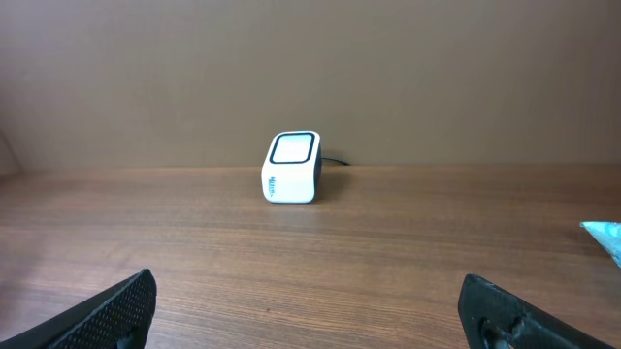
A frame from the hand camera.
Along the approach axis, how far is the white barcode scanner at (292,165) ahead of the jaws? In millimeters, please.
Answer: Around 403 mm.
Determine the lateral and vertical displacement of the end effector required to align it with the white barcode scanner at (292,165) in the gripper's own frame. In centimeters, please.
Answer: 2.7 cm to the left / 13.1 cm down.
